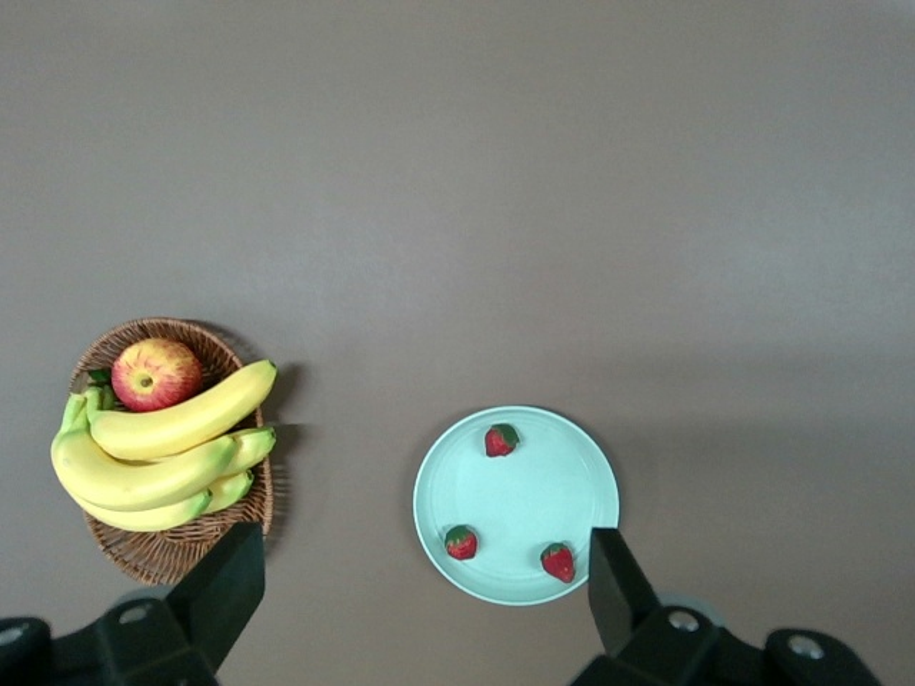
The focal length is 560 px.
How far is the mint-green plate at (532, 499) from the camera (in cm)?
56.3
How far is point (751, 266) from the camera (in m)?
0.527
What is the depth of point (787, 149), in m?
0.517
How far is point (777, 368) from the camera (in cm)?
53.2
